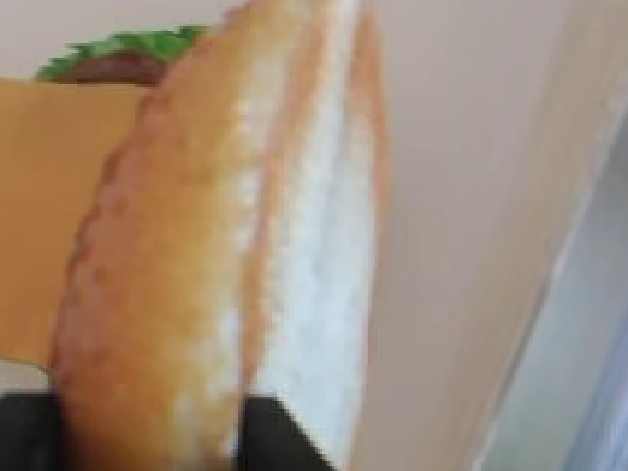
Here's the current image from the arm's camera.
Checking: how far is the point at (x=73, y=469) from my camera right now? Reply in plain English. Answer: From where the picture was taken, the point at (x=73, y=469) is about 11.3 centimeters away.
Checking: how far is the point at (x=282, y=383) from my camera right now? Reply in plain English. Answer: From where the picture was taken, the point at (x=282, y=383) is about 13.0 centimeters away.
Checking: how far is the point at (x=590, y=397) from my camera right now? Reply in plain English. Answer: From where the picture was taken, the point at (x=590, y=397) is about 33.0 centimeters away.
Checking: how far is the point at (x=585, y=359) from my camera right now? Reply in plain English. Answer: From where the picture was taken, the point at (x=585, y=359) is about 33.1 centimeters away.
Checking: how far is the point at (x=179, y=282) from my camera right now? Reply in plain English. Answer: From where the picture was taken, the point at (x=179, y=282) is about 11.1 centimeters away.
